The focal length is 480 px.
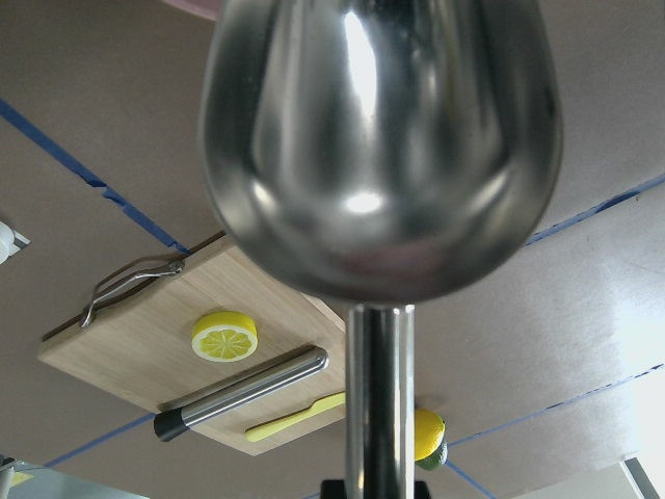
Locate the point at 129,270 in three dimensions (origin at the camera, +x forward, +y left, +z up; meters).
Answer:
(0.406, 0.172, -0.019)

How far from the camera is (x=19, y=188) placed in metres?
0.336

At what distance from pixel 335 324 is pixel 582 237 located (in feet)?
0.834

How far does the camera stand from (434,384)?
0.627 meters

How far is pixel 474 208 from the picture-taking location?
0.090 meters

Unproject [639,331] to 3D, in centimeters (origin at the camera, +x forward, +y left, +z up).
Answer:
(60.9, -38.9, -10.6)

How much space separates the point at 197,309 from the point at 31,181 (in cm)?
16.4

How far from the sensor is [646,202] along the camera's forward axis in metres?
0.442

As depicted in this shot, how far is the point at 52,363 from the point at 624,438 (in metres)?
0.940

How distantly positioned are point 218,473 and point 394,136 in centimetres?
74.9

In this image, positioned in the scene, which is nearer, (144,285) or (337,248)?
(337,248)

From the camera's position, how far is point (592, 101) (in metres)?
0.357

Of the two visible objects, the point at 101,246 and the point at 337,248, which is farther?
the point at 101,246

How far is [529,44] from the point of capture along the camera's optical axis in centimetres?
9.6

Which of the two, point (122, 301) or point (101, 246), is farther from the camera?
point (122, 301)

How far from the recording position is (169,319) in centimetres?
43.1

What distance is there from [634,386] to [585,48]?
23.70 inches

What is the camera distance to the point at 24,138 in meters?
0.311

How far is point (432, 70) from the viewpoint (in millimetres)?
83

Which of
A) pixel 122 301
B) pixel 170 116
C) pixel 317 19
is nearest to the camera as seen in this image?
pixel 317 19

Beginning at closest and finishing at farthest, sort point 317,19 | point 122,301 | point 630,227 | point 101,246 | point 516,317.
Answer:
point 317,19 → point 101,246 → point 122,301 → point 630,227 → point 516,317

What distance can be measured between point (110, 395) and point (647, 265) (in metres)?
0.600

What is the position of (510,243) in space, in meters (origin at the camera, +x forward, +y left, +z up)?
(0.100, -0.037, 0.001)
